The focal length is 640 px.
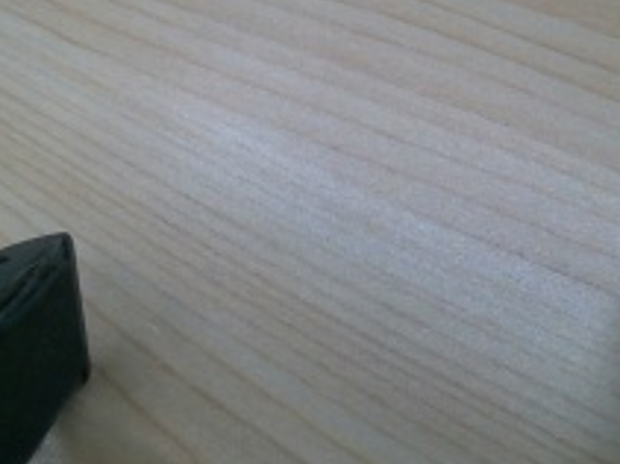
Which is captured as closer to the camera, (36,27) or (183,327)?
(183,327)

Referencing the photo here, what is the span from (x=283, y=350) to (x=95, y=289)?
32mm

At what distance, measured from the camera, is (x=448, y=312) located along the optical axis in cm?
10.1

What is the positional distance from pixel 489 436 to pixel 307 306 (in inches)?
1.31

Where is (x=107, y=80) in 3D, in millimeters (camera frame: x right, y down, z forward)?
(-39, -29, 122)

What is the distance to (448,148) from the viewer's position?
114 mm

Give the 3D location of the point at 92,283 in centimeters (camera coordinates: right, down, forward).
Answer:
(-3.5, 0.8, 10.5)

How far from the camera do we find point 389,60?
4.82 inches

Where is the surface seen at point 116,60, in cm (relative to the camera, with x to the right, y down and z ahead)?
(-3.8, -3.4, 12.4)

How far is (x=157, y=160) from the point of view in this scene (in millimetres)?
114

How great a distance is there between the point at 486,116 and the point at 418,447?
6.0cm

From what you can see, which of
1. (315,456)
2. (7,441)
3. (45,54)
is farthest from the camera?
(45,54)

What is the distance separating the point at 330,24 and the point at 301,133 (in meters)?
0.026

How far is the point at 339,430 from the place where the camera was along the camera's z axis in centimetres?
9.4

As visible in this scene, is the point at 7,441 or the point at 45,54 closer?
the point at 7,441

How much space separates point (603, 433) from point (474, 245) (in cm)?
3.4

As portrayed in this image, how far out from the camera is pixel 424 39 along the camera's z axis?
12.4 cm

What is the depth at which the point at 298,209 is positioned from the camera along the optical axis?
10.9cm

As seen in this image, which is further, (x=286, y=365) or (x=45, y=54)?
(x=45, y=54)

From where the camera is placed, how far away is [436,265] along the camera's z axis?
104 millimetres

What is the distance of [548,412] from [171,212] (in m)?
0.068

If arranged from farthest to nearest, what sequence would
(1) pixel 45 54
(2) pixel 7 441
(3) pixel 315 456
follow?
(1) pixel 45 54, (3) pixel 315 456, (2) pixel 7 441

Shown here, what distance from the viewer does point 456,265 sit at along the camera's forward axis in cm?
10.4
